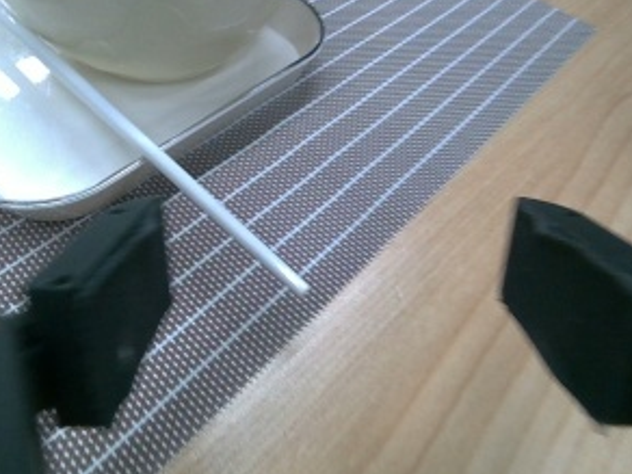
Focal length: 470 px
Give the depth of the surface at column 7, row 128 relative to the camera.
Relative to the camera, the surface at column 7, row 128 sits at a depth of 0.162 m.
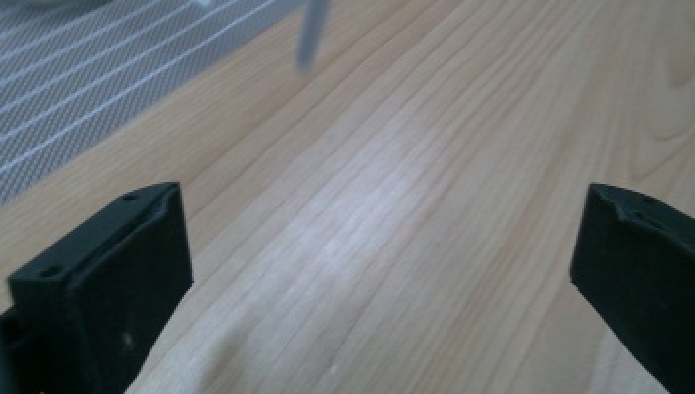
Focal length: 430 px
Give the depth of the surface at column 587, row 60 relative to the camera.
Relative to the camera, the surface at column 587, row 60 sits at a depth of 0.206 m.
